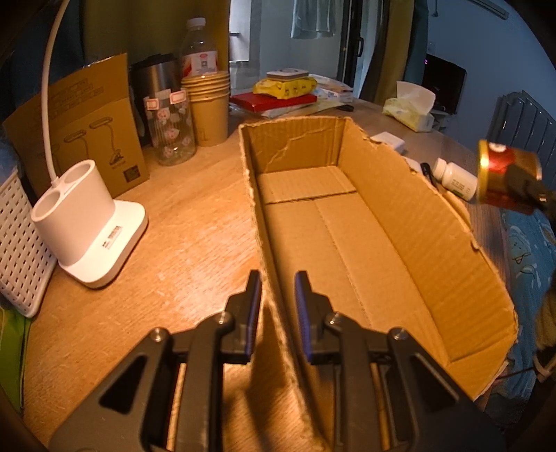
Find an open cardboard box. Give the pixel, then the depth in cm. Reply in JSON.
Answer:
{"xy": [400, 226], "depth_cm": 16.0}

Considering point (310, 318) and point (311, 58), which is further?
point (311, 58)

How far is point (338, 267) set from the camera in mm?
159

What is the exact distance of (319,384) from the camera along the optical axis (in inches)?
3.87

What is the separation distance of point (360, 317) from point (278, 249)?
0.082 meters

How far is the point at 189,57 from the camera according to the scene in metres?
0.244

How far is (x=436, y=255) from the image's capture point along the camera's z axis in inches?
4.77

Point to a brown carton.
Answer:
[87, 122]

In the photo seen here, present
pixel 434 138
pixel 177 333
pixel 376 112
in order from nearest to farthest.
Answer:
1. pixel 177 333
2. pixel 434 138
3. pixel 376 112

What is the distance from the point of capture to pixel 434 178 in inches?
9.82

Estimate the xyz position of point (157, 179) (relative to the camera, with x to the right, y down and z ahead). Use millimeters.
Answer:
(-156, -58, 245)

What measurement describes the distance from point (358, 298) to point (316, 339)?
3.27 inches

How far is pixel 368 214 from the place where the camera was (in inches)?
7.77

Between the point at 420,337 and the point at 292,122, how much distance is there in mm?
231

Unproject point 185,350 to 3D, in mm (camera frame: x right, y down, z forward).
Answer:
(-34, 48, 64)

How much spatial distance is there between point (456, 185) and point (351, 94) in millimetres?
437

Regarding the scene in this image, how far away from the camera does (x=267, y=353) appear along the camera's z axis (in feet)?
0.380

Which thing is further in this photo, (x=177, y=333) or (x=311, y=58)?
(x=311, y=58)

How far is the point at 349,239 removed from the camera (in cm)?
17.7
